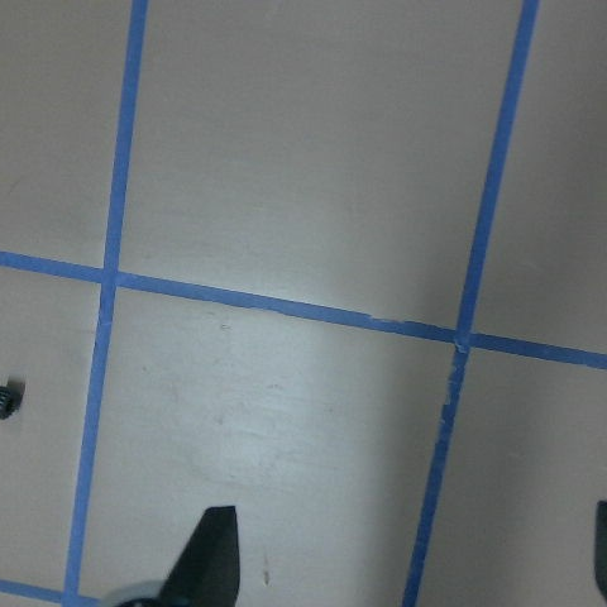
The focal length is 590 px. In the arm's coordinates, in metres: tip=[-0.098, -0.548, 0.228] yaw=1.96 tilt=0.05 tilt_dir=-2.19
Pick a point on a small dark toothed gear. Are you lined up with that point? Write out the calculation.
Small dark toothed gear: at (3, 401)
Where the gripper would land: (397, 364)
Gap right in the image ≈ -0.265 m
Gap up in the image ≈ -0.019 m
Image right, in the arm's axes = (cos(yaw), sin(yaw)) = (cos(1.96), sin(1.96)) = (-0.379, 0.925)
Image up, in the arm's axes = (-sin(yaw), cos(yaw)) = (-0.925, -0.379)
Move = gap right * image right + gap up * image up = -0.265 * (-0.379, 0.925) + (-0.019) * (-0.925, -0.379) = (0.118, -0.238) m
Target = tip + move = (-0.098, -0.548) + (0.118, -0.238) = (0.020, -0.786) m
Length of the move = sqrt(0.118^2 + (-0.238)^2) = 0.266 m
Lined up (within 0.02 m)? 0.266 >= 0.02, so no
